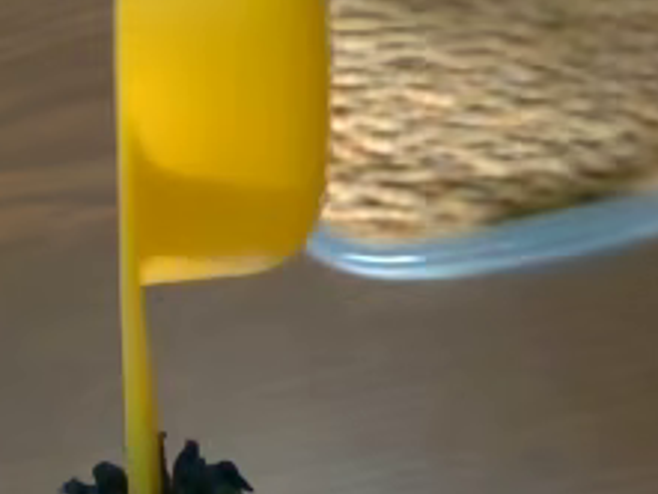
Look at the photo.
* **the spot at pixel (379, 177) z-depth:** 31.0 centimeters.
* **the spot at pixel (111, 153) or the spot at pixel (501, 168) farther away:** The spot at pixel (111, 153).
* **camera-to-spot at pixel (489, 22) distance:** 32.8 centimeters.
